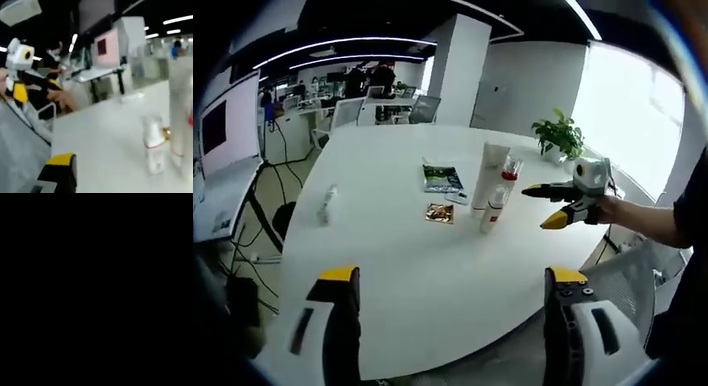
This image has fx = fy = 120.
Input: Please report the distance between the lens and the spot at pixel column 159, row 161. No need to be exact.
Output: 0.16 meters
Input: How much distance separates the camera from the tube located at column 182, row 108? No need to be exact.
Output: 0.14 meters
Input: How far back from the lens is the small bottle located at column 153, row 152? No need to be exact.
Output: 0.15 meters
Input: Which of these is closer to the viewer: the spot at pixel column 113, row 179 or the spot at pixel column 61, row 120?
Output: The spot at pixel column 113, row 179
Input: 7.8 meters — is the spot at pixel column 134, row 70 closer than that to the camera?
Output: Yep
